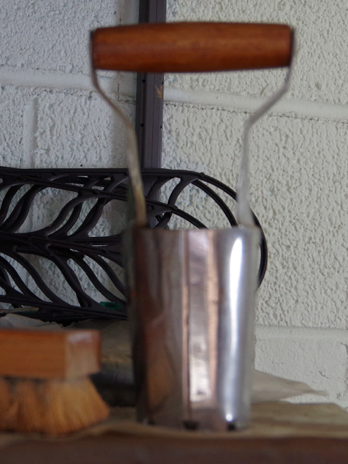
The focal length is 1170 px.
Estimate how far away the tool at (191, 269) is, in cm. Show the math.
Opposite edges: (194, 22), (194, 430)
Physical size across the view: about 23.5 cm
Size in the image = 430 - 22 = 408 px
Depth = focal length * physical size / size in the image = 1170 * 23.5 / 408 = 67.4 cm
